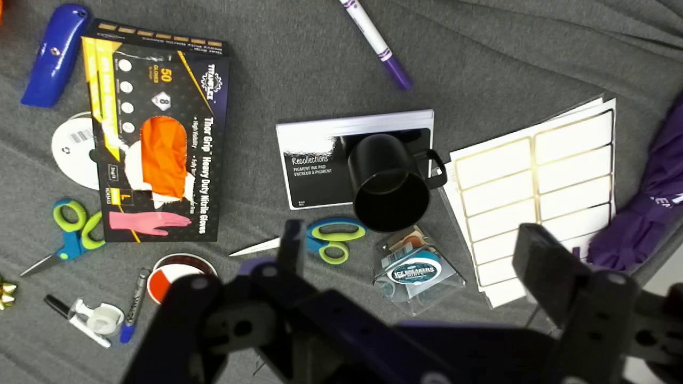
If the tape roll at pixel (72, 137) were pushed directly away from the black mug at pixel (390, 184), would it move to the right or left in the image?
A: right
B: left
B
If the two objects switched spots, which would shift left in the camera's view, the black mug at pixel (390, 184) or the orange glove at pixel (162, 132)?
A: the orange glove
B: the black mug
B
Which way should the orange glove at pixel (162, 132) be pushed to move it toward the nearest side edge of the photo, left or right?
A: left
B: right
A
